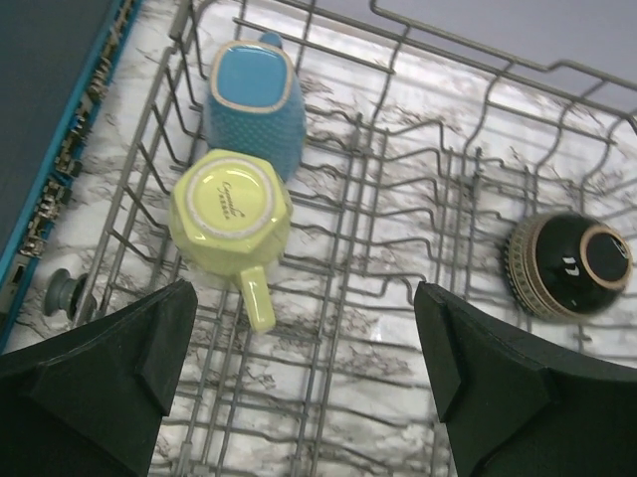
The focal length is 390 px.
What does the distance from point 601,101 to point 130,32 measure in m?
0.513

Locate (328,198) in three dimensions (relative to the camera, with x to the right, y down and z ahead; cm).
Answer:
(0.6, -4.0, 35.1)

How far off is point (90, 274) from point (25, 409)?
0.168 meters

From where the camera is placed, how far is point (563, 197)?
421 mm

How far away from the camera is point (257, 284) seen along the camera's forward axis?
0.242 meters

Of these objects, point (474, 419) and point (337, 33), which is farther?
point (337, 33)

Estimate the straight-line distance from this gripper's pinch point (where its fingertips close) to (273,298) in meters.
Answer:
0.187

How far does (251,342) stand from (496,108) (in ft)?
1.174

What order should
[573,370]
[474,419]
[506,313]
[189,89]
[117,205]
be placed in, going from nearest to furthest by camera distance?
[573,370] → [474,419] → [117,205] → [189,89] → [506,313]

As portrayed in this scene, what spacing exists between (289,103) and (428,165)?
19.9cm

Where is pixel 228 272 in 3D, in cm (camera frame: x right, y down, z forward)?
(-5.7, 1.8, 23.7)

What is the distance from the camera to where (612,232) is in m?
0.339

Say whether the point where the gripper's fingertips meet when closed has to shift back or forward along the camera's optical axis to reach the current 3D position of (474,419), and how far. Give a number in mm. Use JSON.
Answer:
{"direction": "back", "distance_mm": 52}

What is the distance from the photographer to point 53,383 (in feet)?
0.237

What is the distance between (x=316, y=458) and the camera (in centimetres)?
30.7

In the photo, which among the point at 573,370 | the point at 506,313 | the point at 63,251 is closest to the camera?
the point at 573,370

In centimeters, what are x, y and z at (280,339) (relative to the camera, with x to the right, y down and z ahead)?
(-3.5, 8.0, 32.5)

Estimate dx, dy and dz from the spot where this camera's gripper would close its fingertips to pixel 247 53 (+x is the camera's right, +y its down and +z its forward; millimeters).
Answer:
(-39, -137, 91)

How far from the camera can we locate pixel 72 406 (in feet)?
0.255

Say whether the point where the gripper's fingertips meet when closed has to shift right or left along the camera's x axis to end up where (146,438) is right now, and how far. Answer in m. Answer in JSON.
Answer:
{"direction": "left", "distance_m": 0.043}

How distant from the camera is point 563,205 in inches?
16.44

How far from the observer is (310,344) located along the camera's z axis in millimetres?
330

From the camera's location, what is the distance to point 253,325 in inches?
9.96

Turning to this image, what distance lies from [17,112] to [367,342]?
323 millimetres

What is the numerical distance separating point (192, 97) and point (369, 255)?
0.687ft

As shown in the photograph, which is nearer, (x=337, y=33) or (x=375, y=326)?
(x=375, y=326)

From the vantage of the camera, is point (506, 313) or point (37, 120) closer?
point (37, 120)
